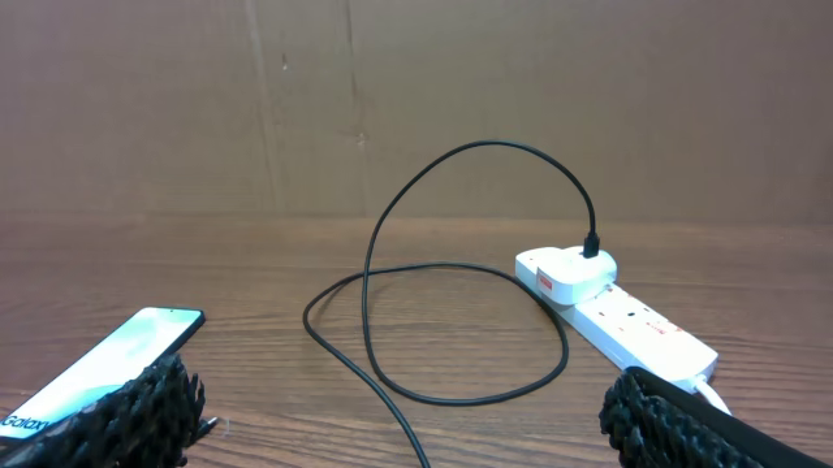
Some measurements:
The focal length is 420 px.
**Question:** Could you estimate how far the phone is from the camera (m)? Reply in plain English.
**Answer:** Around 0.404 m.

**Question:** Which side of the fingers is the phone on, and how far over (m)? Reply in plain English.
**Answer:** 0.247 m to the left, approximately.

